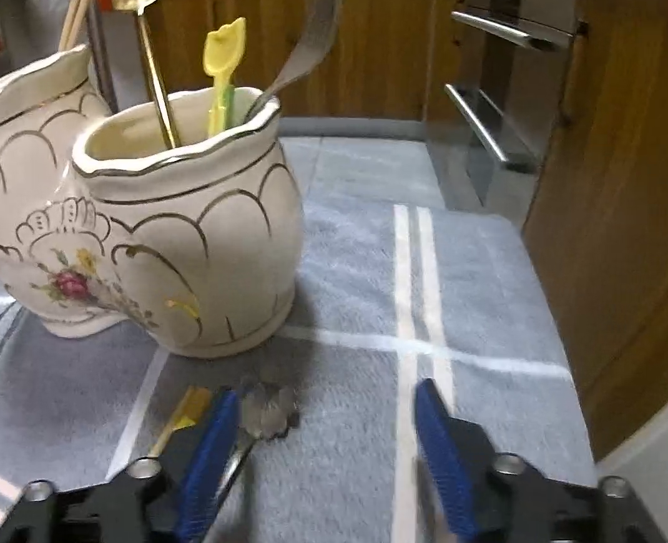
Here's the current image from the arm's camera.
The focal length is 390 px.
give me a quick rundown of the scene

Cream ceramic holders with gold trim and a floral design stand on the left of a striped grey cloth, with utensils sticking out of them. Two blue-padded gripper fingers are at the bottom, near a metal utensil lying on the cloth. Wooden panels and a metallic unit with bar handles are in the background.

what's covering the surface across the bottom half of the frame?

It's a grey fabric with pale stripes crossing it.

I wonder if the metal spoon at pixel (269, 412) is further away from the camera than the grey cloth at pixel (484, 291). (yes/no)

no

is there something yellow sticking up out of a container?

Yes, a small yellow shovel-shaped piece is sticking up out of one.

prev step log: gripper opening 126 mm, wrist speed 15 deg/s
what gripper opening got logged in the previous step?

126 mm

